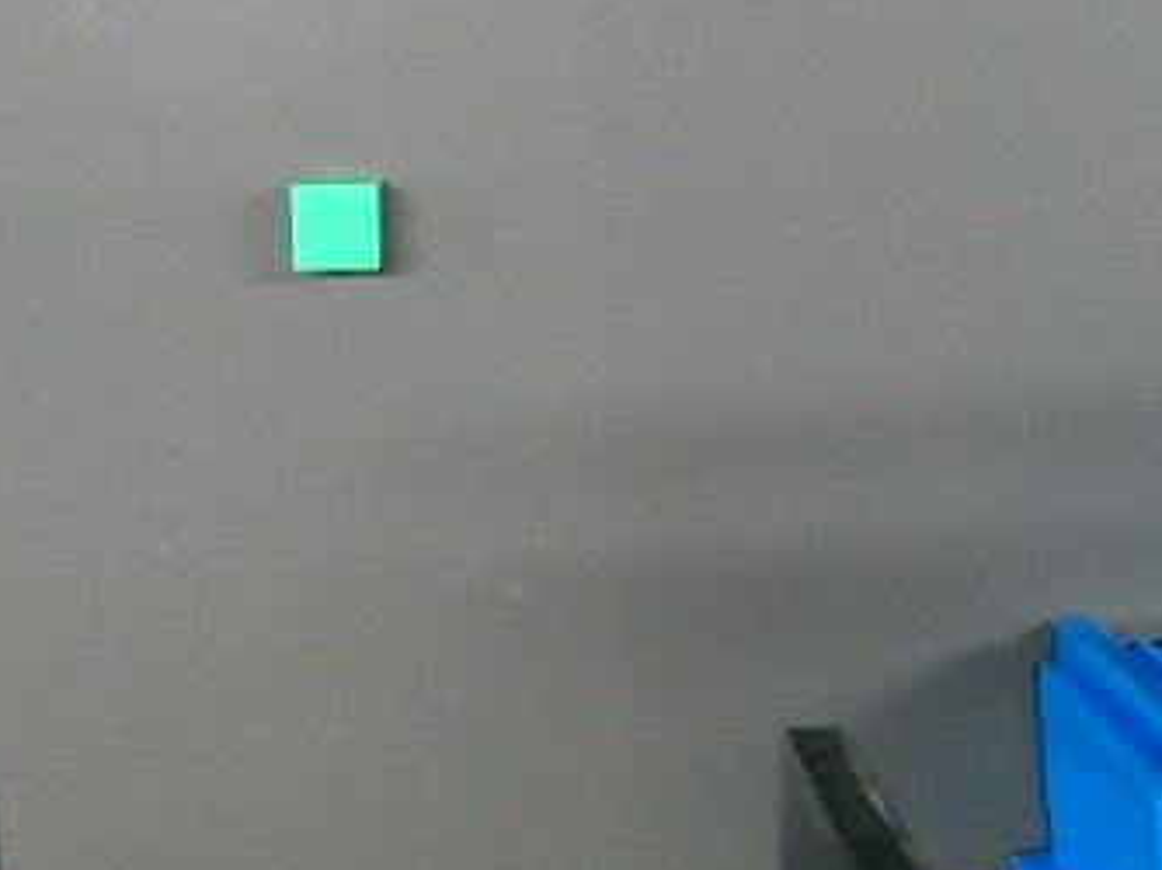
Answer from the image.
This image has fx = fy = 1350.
Is the measured width of the green cube at (332, 214) below 1.7cm?
Nope
Which way should someone move the green cube at (332, 214) so it appears centred left-to-right in the photo, with the camera unchanged?
right
